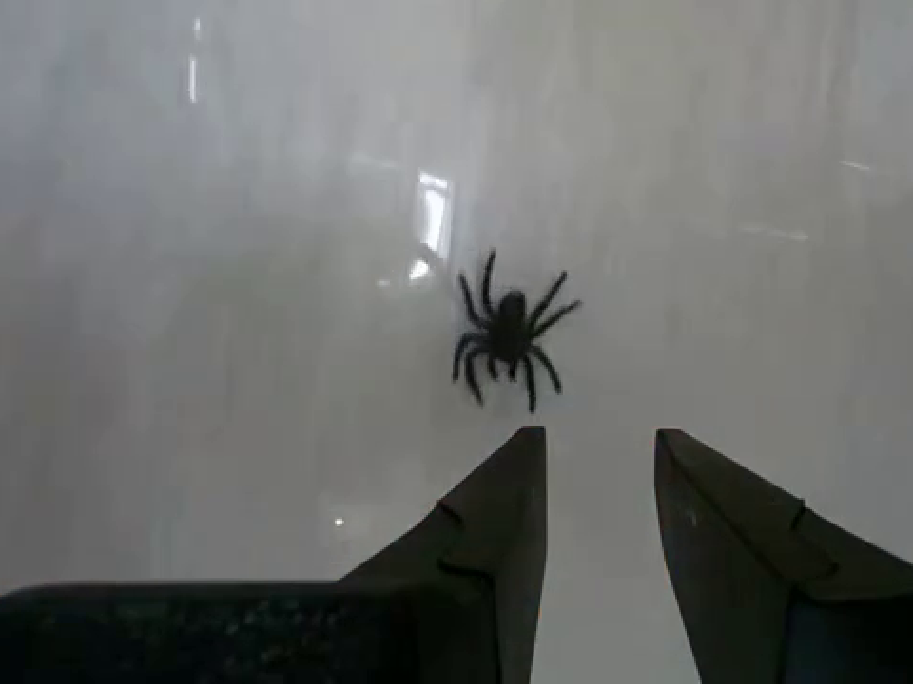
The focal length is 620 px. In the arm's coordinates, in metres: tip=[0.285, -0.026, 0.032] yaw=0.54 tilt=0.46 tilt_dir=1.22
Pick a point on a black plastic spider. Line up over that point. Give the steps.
Black plastic spider: pixel (506, 333)
Where the gripper would land: (530, 418)
Gap right in the picture ≈ -0.007 m
Gap up in the picture ≈ 0.020 m
Picture right, in the arm's axes = (cos(yaw), sin(yaw)) = (cos(0.54), sin(0.54)) = (0.858, 0.514)
Picture up, in the arm's axes = (-sin(yaw), cos(yaw)) = (-0.514, 0.858)
Move = gap right × picture right + gap up × picture up = -0.007 × (0.858, 0.514) + 0.020 × (-0.514, 0.858) = (-0.016, 0.014) m
Goal = tip + move = (0.285, -0.026) + (-0.016, 0.014) = (0.269, -0.012) m
Distance to move = √((-0.016)² + 0.014²) = 0.021 m
Lined up before moving (within 0.02 m)? 0.021 ≥ 0.02, so no
